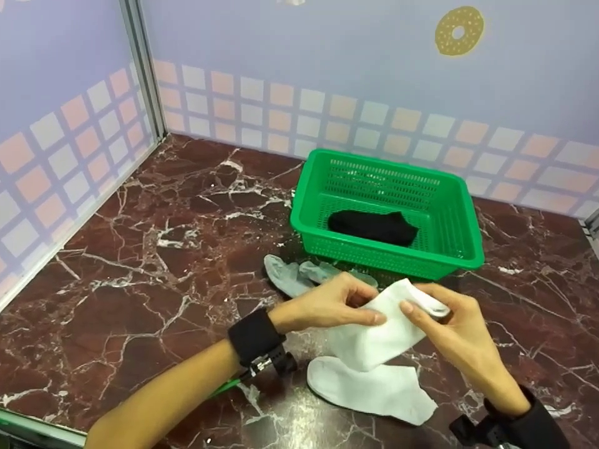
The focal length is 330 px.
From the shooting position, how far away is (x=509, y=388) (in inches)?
13.67

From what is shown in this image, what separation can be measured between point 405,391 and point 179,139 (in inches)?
31.73

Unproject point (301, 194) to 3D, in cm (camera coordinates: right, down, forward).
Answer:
(0.5, -5.9, 64.0)

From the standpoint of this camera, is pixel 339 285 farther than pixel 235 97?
No

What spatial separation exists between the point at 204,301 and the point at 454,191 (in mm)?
565

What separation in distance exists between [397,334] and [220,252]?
0.380 metres

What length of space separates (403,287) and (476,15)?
0.566 m

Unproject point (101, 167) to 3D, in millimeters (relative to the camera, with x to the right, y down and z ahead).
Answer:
(-473, -137, 777)

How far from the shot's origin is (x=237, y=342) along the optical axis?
1.259ft

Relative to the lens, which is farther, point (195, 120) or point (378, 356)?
point (195, 120)

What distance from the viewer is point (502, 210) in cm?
84.0

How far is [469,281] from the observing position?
674 millimetres

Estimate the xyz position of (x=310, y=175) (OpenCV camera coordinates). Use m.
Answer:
(0.022, -0.104, 0.698)

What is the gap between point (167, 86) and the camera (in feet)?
2.872

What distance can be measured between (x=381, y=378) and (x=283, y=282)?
0.229 meters

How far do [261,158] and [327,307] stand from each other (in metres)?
0.580

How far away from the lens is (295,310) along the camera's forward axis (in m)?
0.401

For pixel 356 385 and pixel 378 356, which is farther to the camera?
pixel 356 385

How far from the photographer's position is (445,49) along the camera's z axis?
0.685 metres

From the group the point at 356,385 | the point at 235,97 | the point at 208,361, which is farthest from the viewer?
the point at 235,97

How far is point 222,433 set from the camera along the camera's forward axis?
44.1cm

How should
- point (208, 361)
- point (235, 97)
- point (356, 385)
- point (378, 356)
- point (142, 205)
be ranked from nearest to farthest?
point (208, 361), point (378, 356), point (356, 385), point (142, 205), point (235, 97)

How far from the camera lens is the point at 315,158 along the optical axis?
2.388 feet
